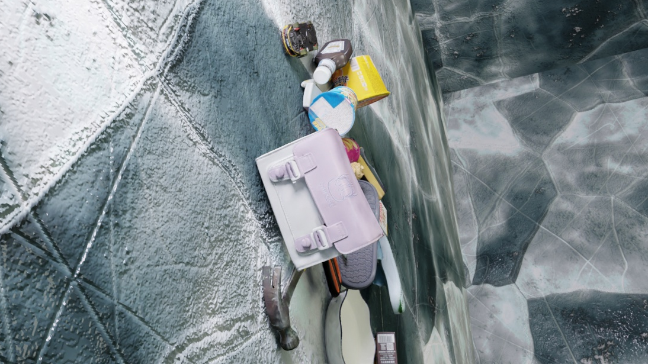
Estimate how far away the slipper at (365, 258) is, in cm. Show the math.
Opposite edges: (365, 181), (355, 289)
True size parallel to the image plane ≈ 23.3 cm
Size in pixels = √((365 − 355)² + (289 − 181)²) = 108 px
Focal length ≈ 540 px
Depth = focal length × true size ÷ size in pixels = 540 × 23.3 ÷ 108 = 116.5 cm
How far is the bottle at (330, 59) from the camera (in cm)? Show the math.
Opposite edges: (313, 78), (350, 41)
True size parallel to the image plane ≈ 12.2 cm
Size in pixels = √((350 − 313)² + (78 − 41)²) = 52 px
Depth = focal length × true size ÷ size in pixels = 540 × 12.2 ÷ 52 = 126.7 cm
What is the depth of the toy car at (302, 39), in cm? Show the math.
Opposite edges: (282, 39), (317, 39)
True size parallel to the image plane ≈ 7.5 cm
Size in pixels = 317 − 282 = 35 px
Depth = focal length × true size ÷ size in pixels = 540 × 7.5 ÷ 35 = 115.7 cm
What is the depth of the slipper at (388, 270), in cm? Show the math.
Opposite edges: (381, 238), (400, 314)
True size parallel to the image plane ≈ 19.1 cm
Size in pixels = √((400 − 381)² + (314 − 238)²) = 78 px
Depth = focal length × true size ÷ size in pixels = 540 × 19.1 ÷ 78 = 132.2 cm
